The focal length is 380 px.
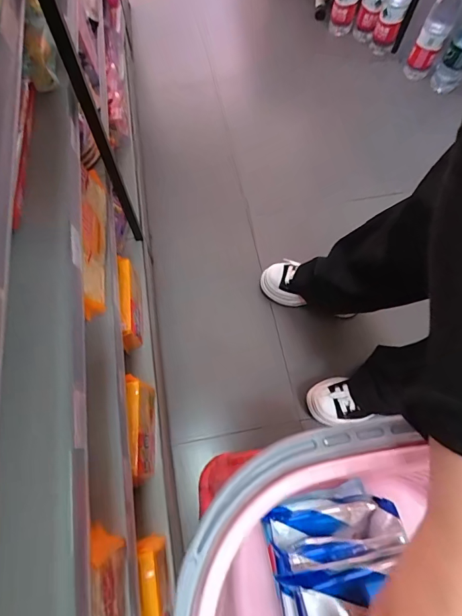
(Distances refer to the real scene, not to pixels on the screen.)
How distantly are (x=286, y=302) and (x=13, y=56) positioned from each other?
81.1 cm

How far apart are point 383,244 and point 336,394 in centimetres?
35.4

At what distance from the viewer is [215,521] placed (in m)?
0.239

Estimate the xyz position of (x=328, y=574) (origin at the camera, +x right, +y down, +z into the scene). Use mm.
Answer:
(73, 199, 301)

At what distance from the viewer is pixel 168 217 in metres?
2.008

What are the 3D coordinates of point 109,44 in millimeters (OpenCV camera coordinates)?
(-356, -774, 1068)

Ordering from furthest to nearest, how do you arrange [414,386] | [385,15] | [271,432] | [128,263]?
[385,15], [271,432], [128,263], [414,386]

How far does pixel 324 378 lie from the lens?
0.989 m

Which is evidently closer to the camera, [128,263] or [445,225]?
[445,225]

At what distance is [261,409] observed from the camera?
96.1 centimetres

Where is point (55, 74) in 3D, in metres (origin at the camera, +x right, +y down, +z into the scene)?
(-0.254, -0.338, 0.527)

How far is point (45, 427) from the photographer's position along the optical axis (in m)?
0.549

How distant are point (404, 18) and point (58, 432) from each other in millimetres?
1636

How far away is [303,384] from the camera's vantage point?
38.82 inches

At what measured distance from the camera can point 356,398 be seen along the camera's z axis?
2.917 feet

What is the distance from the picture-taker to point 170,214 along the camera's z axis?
6.519ft

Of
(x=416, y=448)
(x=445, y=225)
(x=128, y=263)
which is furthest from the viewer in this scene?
(x=128, y=263)

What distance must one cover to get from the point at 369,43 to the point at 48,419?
1.688m

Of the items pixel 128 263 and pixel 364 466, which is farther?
pixel 128 263

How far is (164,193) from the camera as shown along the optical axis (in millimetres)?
1874

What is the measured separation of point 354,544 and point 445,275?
24.3 centimetres

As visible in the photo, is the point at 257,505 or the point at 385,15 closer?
the point at 257,505

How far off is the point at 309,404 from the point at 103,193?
64.7 cm
